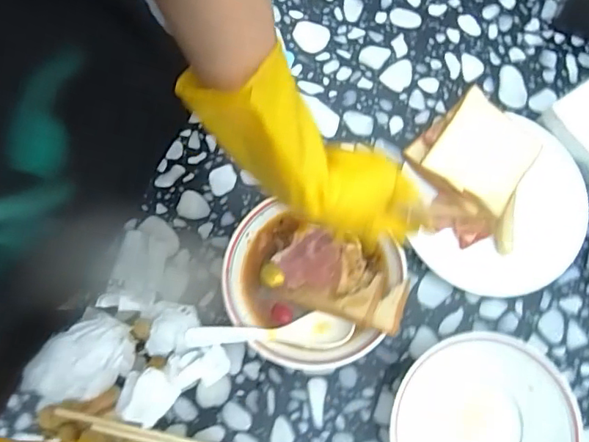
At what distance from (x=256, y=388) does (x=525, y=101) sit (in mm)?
496

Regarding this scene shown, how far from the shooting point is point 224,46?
1.028 ft

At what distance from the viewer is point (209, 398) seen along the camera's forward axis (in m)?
0.57

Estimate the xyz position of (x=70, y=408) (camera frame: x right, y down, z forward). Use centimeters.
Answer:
(-23.4, 19.7, 54.6)

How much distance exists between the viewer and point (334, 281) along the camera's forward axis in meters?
0.53

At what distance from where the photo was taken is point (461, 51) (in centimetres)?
65.8

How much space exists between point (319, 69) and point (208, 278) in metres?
0.31

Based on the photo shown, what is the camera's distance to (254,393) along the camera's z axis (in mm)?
574

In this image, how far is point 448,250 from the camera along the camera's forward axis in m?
0.58

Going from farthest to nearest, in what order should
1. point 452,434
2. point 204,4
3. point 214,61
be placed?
1. point 452,434
2. point 214,61
3. point 204,4

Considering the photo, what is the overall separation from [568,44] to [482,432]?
0.52 m

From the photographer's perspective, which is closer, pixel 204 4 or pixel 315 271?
pixel 204 4

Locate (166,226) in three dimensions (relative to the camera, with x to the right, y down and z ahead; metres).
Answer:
(-0.155, 0.007, 0.623)

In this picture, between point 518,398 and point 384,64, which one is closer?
point 518,398

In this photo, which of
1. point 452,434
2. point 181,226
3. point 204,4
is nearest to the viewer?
point 204,4

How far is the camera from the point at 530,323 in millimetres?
575

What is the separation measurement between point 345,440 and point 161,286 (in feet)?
0.90

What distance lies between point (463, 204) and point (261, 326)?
10.51 inches

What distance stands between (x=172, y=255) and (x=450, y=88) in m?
0.42

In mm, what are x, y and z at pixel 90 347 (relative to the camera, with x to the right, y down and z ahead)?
(-216, 134, 553)

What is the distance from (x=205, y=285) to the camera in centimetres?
60.1

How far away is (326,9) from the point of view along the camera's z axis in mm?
676
